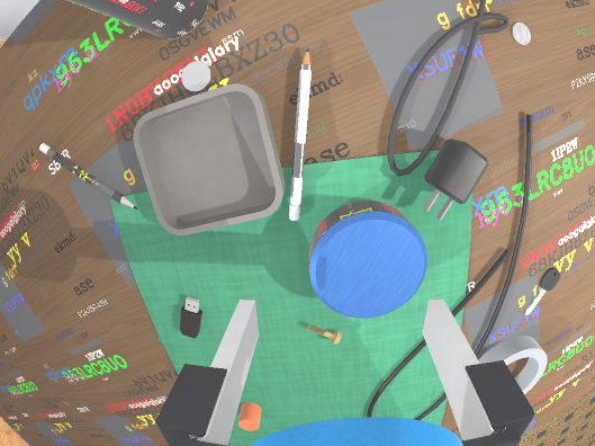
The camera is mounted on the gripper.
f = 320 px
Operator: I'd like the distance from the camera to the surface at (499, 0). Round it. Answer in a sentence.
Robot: The distance between the lens and the surface at (499, 0) is 0.17 metres.
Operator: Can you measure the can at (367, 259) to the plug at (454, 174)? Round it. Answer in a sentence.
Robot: A straight line from the can at (367, 259) to the plug at (454, 174) would be 0.08 metres long.
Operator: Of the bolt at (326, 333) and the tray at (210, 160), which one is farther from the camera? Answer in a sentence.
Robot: Seen from the camera, of the tray at (210, 160) and the bolt at (326, 333) the further one is the bolt.
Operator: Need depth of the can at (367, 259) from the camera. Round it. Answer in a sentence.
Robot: Looking through the camera, the can at (367, 259) is about 0.21 metres away.
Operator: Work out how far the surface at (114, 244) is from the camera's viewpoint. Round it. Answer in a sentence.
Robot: The surface at (114, 244) appears at a camera distance of 0.25 metres.
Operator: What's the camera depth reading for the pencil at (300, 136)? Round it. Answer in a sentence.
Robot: The photo places the pencil at (300, 136) at a depth of 0.21 metres.
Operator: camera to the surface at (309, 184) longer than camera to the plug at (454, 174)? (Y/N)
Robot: Y
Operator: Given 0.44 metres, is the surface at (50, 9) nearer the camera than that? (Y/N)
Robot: Y
